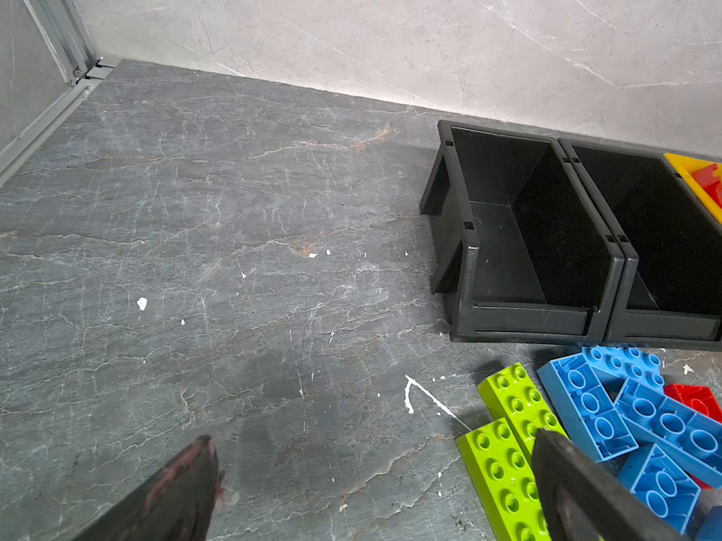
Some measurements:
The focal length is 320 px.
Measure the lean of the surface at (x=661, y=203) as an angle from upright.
4°
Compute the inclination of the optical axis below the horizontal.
53°
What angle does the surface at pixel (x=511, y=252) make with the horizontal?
3°
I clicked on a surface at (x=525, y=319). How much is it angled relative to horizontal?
54°
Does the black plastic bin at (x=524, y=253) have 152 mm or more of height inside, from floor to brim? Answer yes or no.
No
